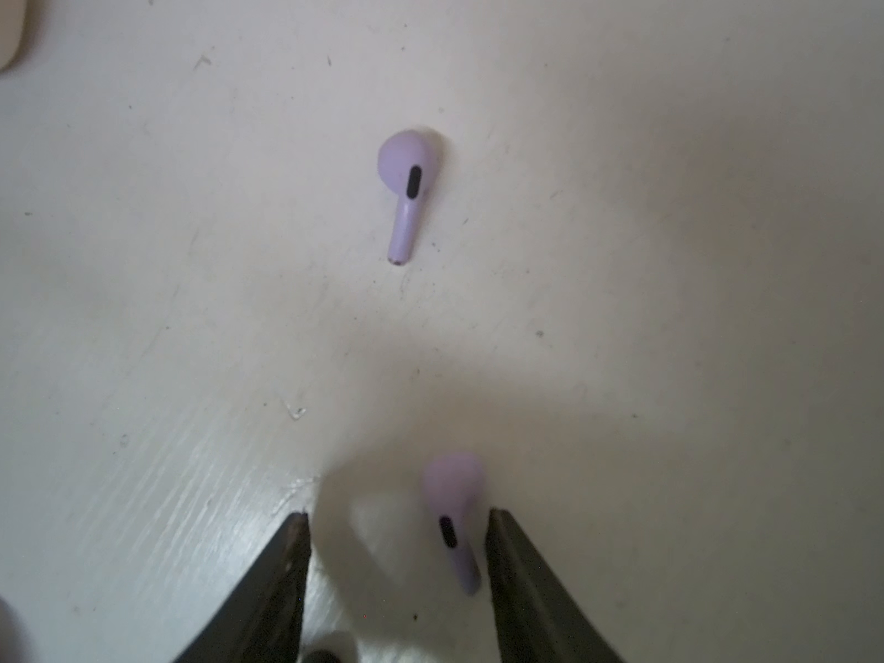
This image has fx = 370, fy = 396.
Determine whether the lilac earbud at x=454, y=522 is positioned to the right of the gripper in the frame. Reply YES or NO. YES
